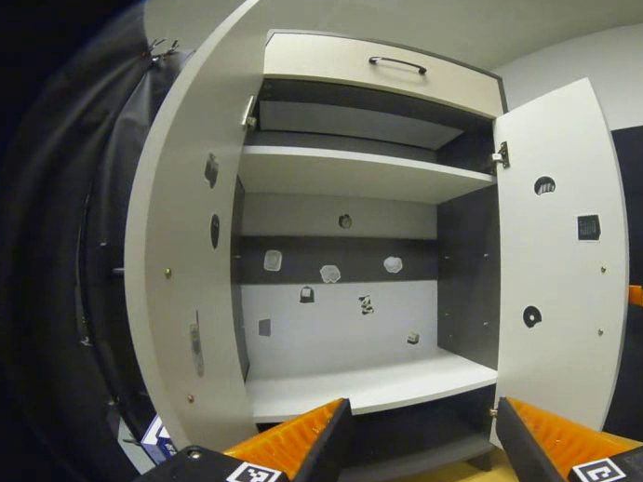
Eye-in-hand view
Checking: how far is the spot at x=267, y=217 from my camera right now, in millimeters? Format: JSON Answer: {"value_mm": 686}
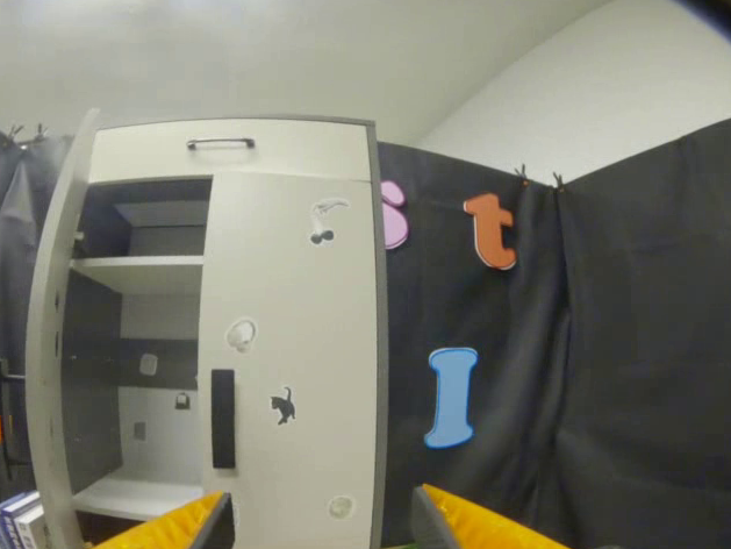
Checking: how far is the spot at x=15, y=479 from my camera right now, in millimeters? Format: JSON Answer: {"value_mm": 423}
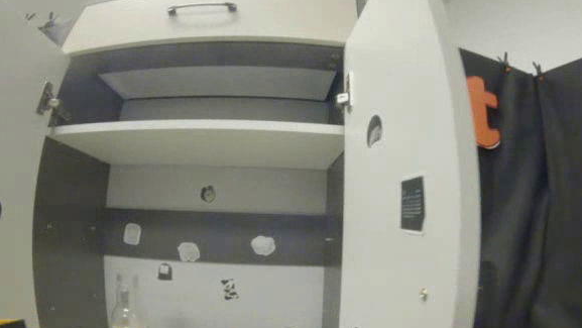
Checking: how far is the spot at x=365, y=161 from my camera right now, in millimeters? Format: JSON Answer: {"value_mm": 337}
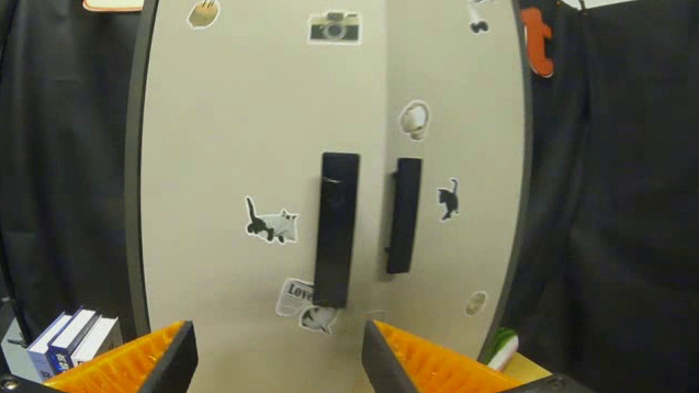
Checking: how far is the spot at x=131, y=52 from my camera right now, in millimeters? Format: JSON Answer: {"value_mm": 552}
